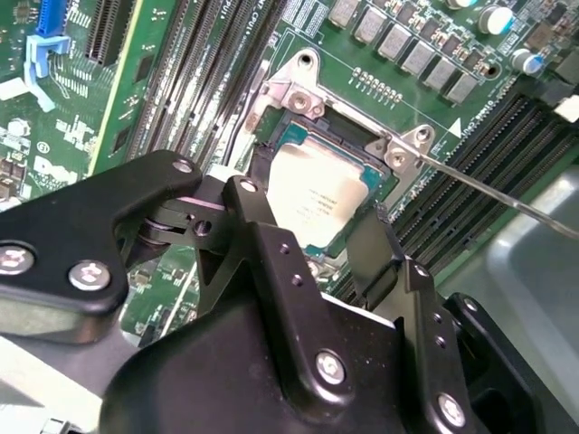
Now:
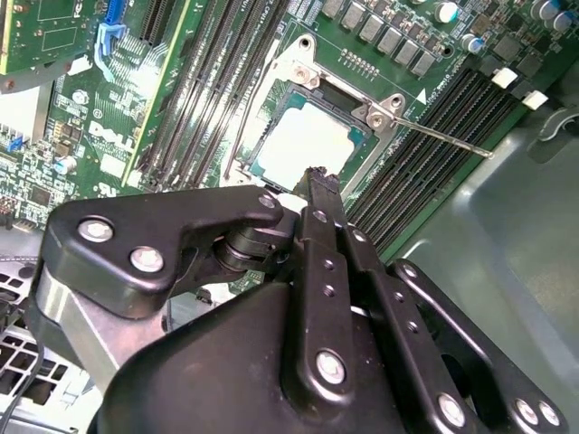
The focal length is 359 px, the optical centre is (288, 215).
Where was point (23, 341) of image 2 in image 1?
out of view
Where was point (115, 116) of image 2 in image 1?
[65, 150]
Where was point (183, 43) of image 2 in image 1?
[139, 63]
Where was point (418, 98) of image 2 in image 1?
[451, 129]
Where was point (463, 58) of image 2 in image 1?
[512, 80]
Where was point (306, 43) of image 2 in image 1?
[307, 61]
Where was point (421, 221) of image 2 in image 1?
[447, 274]
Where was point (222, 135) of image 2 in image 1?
hidden
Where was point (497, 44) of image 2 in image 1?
[561, 63]
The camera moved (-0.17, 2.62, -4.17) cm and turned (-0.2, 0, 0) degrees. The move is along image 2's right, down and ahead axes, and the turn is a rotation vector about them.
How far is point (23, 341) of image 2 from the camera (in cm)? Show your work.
In image 1: out of view, so can't triangulate
Depth by eye ≈ 24.4 cm
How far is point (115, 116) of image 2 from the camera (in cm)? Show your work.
In image 1: (65, 150)
Lens distortion: small
With the camera's turn undone = (65, 150) rotated by (0.2, 0, 0) degrees = (65, 149)
Disparity in x = 65 − 115 = -50 px
Pixels from centre = 65 − 288 = -223 px
Depth = (focal length × move right − pixels from centre × move ahead) / disparity = (359 × (-0.17) − (-223) × (-4.17)) / (-50) = (-61.03 − 929.91) / (-50) = -990.94 / (-50) = 19.8 cm
